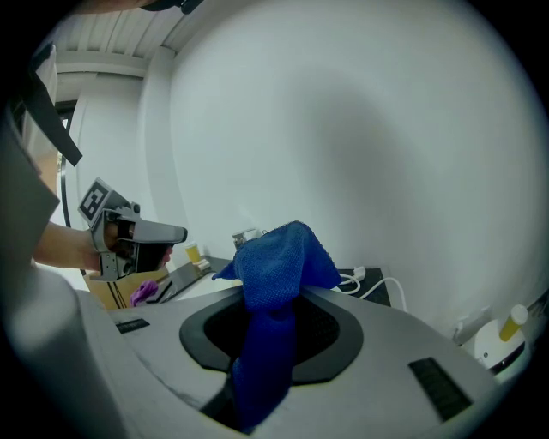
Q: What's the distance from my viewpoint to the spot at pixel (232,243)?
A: 736 mm
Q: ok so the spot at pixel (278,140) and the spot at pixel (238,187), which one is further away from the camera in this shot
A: The spot at pixel (238,187)
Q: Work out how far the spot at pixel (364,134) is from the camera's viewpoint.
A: 320 mm
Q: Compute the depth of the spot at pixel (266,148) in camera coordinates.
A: 501 mm
